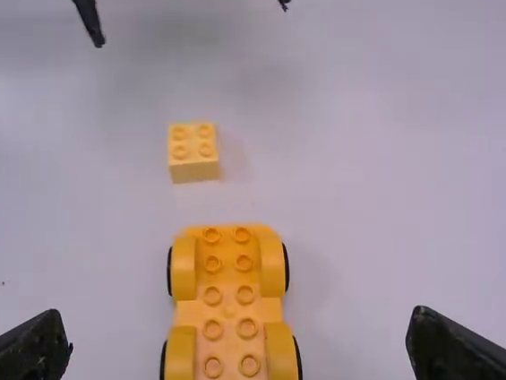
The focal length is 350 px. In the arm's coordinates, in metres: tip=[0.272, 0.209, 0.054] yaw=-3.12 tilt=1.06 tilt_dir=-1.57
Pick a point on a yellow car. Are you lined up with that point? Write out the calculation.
Yellow car: pixel (230, 351)
Where the gripper would land if it went straight down: (232, 371)
Gap right in the picture ≈ -0.001 m
Gap up in the picture ≈ 0.008 m
Picture right, in the arm's axes = (cos(yaw), sin(yaw)) = (cos(-3.12), sin(-3.12)) = (-1.000, -0.022)
Picture up, in the arm's axes = (-sin(yaw), cos(yaw)) = (0.022, -1.000)
Move = gap right × picture right + gap up × picture up = -0.001 × (-1.000, -0.022) + 0.008 × (0.022, -1.000) = (0.001, -0.008) m
Goal = tip + move = (0.272, 0.209) + (0.001, -0.008) = (0.273, 0.201) m
Distance to move = √(0.001² + (-0.008)²) = 0.008 m
Lined up (within 0.02 m)? 0.008 < 0.02, so yes
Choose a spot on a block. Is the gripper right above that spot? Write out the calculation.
Block: pixel (192, 148)
Where the gripper would land if it went straight down: (232, 371)
Gap right in the picture ≈ -0.025 m
Gap up in the picture ≈ 0.131 m
Picture right, in the arm's axes = (cos(yaw), sin(yaw)) = (cos(-3.12), sin(-3.12)) = (-1.000, -0.022)
Picture up, in the arm's axes = (-sin(yaw), cos(yaw)) = (0.022, -1.000)
Move = gap right × picture right + gap up × picture up = -0.025 × (-1.000, -0.022) + 0.131 × (0.022, -1.000) = (0.028, -0.130) m
Goal = tip + move = (0.272, 0.209) + (0.028, -0.130) = (0.300, 0.079) m
Distance to move = √(0.028² + (-0.130)²) = 0.133 m
Lined up (within 0.02 m)? 0.133 ≥ 0.02, so no
